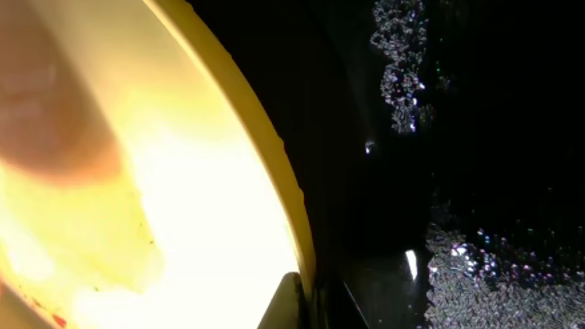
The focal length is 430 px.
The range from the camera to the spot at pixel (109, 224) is 5.0 in.
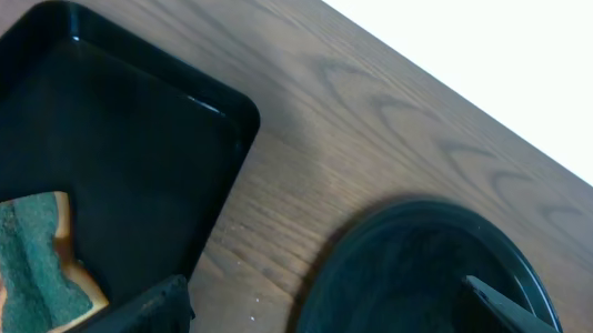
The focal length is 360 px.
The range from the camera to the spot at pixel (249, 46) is 15.4 in.
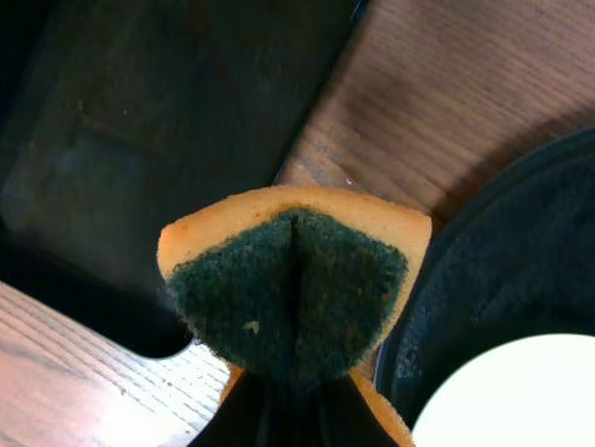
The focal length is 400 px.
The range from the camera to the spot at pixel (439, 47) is 10.0 in.
